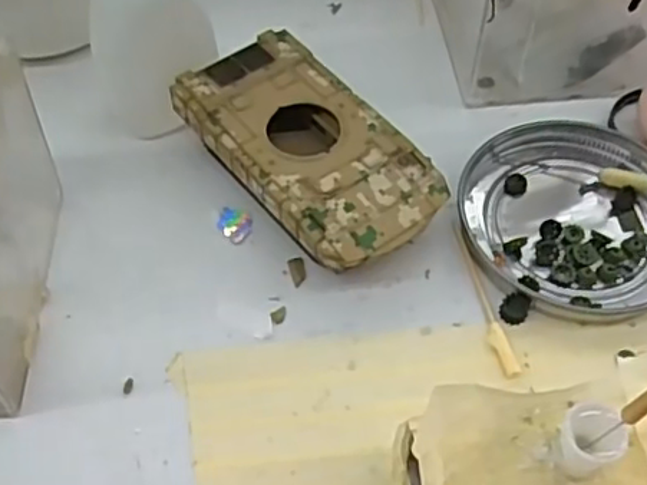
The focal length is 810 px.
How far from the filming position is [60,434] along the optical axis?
232 millimetres

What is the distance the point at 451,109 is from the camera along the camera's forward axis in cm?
31.1

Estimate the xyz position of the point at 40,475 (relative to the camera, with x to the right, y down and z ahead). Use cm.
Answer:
(-7.9, 6.5, 22.5)

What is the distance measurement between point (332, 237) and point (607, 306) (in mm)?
91

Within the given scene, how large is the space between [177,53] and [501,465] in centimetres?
17.5

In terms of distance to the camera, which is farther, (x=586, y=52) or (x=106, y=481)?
(x=586, y=52)

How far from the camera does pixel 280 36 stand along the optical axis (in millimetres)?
296

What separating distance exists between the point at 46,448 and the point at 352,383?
0.089 m

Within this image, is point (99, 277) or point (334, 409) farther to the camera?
point (99, 277)

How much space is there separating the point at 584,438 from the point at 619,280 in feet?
0.284

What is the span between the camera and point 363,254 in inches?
9.70

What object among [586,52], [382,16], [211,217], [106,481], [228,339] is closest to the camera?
[106,481]

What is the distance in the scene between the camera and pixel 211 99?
0.905 feet

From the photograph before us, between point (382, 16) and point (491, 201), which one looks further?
point (382, 16)

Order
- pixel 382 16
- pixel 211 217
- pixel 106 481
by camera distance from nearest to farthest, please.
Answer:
1. pixel 106 481
2. pixel 211 217
3. pixel 382 16

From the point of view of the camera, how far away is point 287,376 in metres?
0.243

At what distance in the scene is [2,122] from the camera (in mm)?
223

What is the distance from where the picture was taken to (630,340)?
0.251 m

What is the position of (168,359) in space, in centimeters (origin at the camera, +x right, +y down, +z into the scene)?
(-4.7, 3.6, 24.6)

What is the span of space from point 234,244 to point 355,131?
0.055 metres

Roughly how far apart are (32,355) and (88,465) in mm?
39

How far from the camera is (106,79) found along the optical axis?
0.282 meters

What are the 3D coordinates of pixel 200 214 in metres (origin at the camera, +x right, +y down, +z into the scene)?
(-0.043, -0.010, 0.280)
